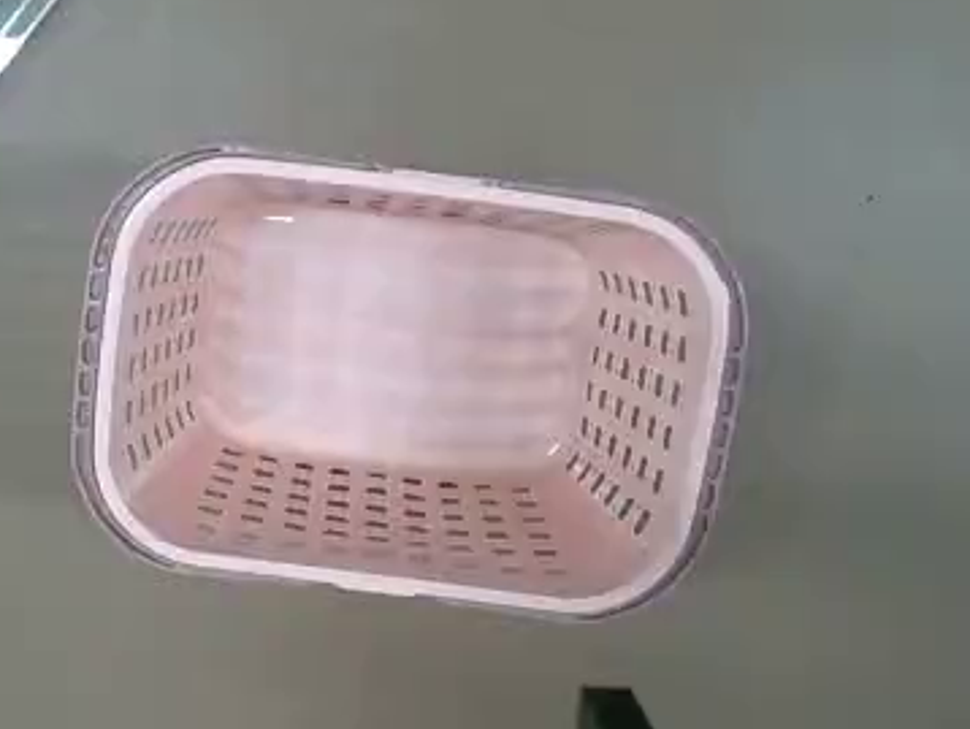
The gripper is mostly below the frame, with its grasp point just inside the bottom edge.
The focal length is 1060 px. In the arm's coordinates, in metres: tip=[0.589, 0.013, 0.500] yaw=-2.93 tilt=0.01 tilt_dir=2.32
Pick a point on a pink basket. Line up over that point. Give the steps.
Pink basket: pixel (396, 182)
Spot straight below the gripper: (328, 335)
Offset right in the picture ≈ 0.033 m
Offset up in the picture ≈ 0.087 m
Picture right, in the arm's axes = (cos(yaw), sin(yaw)) = (cos(-2.93), sin(-2.93)) = (-0.978, -0.210)
Picture up, in the arm's axes = (-sin(yaw), cos(yaw)) = (0.210, -0.978)
Move = offset right × picture right + offset up × picture up = 0.033 × (-0.978, -0.210) + 0.087 × (0.210, -0.978) = (-0.014, -0.092) m
Goal = tip + move = (0.589, 0.013) + (-0.014, -0.092) = (0.575, -0.079) m
Distance to move = √((-0.014)² + (-0.092)²) = 0.093 m
Already lined up (within 0.02 m)? 0.093 ≥ 0.02, so no
